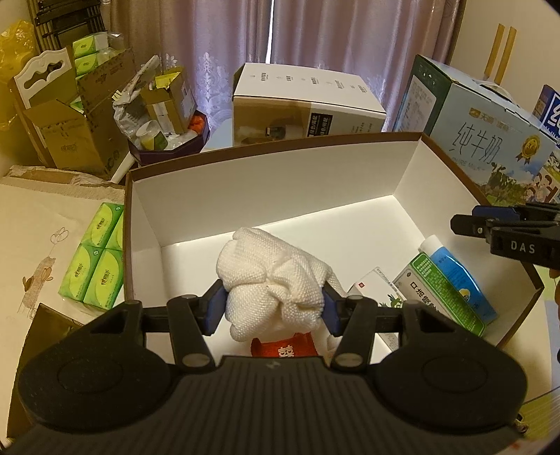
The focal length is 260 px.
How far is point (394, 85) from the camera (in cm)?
104.7
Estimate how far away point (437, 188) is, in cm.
28.4
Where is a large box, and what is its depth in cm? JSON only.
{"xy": [279, 102], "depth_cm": 26.6}
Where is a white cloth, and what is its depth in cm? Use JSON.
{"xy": [273, 281], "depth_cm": 13.1}
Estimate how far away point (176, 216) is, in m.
0.26
